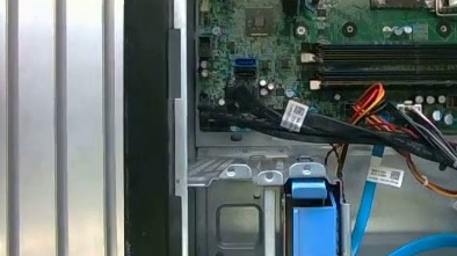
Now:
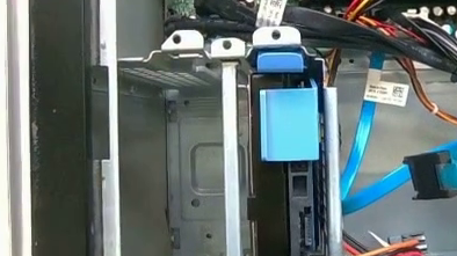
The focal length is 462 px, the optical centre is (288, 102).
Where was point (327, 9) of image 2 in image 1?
[337, 97]
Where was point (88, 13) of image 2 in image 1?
[168, 157]
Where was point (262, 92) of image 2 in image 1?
[295, 209]
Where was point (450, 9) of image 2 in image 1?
[441, 98]
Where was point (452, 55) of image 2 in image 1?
[441, 150]
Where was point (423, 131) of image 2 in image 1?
[414, 195]
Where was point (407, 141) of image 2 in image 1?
[400, 204]
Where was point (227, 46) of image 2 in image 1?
[270, 177]
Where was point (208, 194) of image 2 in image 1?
[231, 247]
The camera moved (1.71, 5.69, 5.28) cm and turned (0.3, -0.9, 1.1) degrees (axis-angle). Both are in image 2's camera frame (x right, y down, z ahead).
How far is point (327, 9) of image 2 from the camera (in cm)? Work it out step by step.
Match in image 1: (337, 97)
Lens distortion: small
With the camera's turn undone = (337, 97) rotated by (-0.3, 0.9, -1.1) degrees = (344, 98)
Parallax in y = 98 − 9 = 89 px
Pixels from centre = 98 − 102 = -4 px
Depth = (focal length × move down − pixels from centre × move ahead) ÷ parallax = (462 × 5.69 − (-4) × 5.28) ÷ 89 = (2628.78 − (-21.12)) ÷ 89 = 2649.9 ÷ 89 = 29.8 cm
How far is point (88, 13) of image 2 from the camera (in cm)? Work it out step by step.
Match in image 1: (168, 157)
Lens distortion: small
With the camera's turn undone = (168, 157) rotated by (-0.3, 0.9, -1.1) degrees = (177, 161)
Parallax in y = 161 − 13 = 148 px
Pixels from centre = 161 − 102 = 59 px
Depth = (focal length × move down − pixels from centre × move ahead) ÷ parallax = (462 × 5.69 − 59 × 5.28) ÷ 148 = (2628.78 − 311.52) ÷ 148 = 2317.26 ÷ 148 = 15.7 cm
